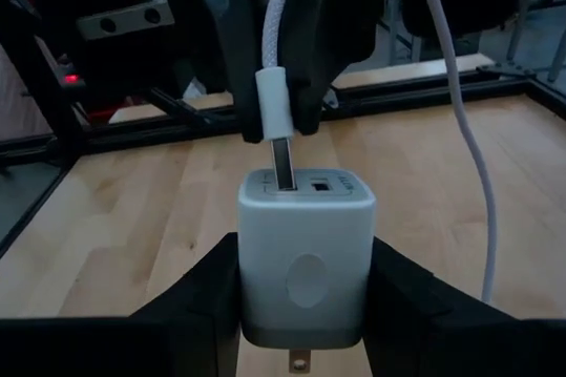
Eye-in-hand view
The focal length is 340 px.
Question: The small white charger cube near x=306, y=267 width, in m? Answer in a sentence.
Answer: Edge to edge, the small white charger cube near x=306, y=267 spans 0.031 m.

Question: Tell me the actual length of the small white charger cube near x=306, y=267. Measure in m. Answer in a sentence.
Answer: End to end, the small white charger cube near x=306, y=267 spans about 0.045 m.

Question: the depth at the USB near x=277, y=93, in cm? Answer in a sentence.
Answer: The camera is separated from the USB near x=277, y=93 by 8.3 cm.

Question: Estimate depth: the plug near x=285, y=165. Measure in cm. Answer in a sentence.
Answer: From where the picture was taken, the plug near x=285, y=165 is about 8.5 cm away.

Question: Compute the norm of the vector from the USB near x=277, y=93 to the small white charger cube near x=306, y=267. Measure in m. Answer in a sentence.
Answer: Between the USB near x=277, y=93 and the small white charger cube near x=306, y=267, the distance is 0.042 m.

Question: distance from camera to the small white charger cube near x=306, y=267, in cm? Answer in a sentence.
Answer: In camera coordinates, the small white charger cube near x=306, y=267 has a depth of 7.9 cm.

